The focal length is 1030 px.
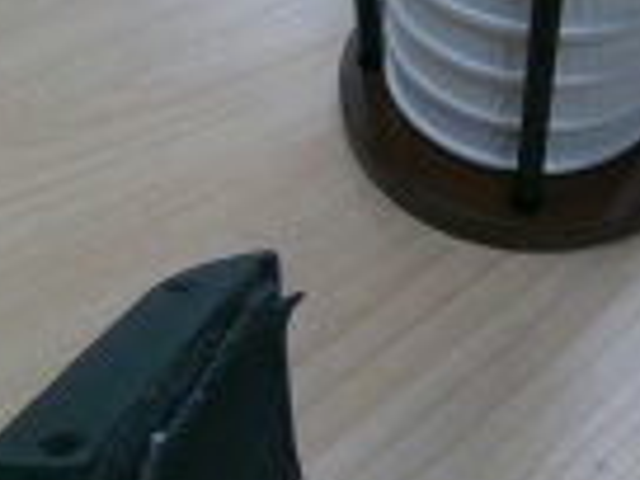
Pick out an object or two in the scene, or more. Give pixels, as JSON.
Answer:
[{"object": "black wire holder", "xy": [529, 134]}]

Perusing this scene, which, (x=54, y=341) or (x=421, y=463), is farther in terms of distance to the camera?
(x=54, y=341)

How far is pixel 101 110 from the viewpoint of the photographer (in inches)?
11.70

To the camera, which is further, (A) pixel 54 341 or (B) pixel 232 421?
(A) pixel 54 341

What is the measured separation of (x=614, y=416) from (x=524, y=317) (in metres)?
0.03

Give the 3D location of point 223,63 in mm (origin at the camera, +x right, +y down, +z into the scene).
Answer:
(-26, -51, 306)

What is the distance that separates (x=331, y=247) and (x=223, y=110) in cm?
5.7

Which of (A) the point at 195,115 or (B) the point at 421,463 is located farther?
(A) the point at 195,115

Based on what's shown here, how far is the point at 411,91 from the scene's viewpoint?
0.26m

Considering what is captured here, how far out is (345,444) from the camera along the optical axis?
0.23 meters

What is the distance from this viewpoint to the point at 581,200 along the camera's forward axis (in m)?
0.25

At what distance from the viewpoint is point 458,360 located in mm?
240

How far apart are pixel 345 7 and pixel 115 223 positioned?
10.1cm

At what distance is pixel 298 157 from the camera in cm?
28.3

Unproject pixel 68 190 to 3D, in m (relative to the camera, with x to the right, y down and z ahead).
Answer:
(-0.062, -0.012, 0.280)

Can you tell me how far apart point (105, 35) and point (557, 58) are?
0.475 ft

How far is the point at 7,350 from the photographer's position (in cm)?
25.2

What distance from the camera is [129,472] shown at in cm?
7.2
